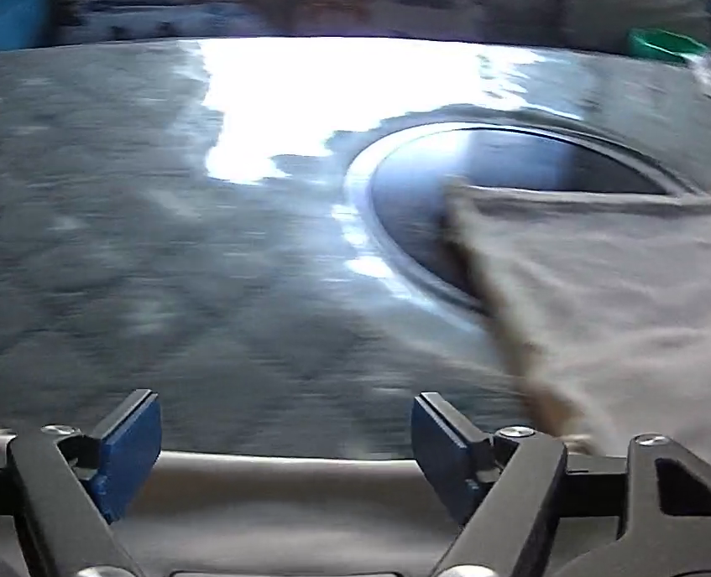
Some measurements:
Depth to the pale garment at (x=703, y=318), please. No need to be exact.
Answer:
29 cm
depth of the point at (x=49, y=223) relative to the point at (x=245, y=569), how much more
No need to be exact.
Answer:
14 cm
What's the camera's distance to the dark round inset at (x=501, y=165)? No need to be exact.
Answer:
42 cm
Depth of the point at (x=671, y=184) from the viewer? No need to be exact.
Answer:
42 cm
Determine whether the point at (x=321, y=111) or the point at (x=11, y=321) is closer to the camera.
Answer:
The point at (x=11, y=321)
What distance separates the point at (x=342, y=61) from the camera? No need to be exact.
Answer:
57 cm
